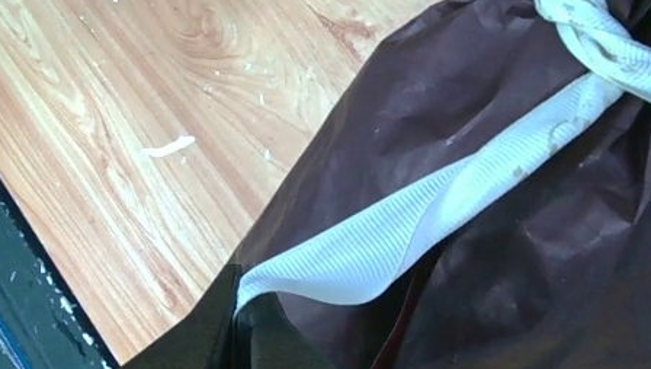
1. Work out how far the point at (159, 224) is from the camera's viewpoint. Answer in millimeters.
Maybe 280 millimeters.
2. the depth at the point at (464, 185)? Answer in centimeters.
12.5 centimeters from the camera.
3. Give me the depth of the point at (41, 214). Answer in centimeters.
Looks like 32.8 centimeters.
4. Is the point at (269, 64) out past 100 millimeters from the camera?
yes
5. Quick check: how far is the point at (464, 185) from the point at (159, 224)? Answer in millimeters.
Close to 186 millimeters.
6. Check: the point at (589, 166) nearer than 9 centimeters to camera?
no
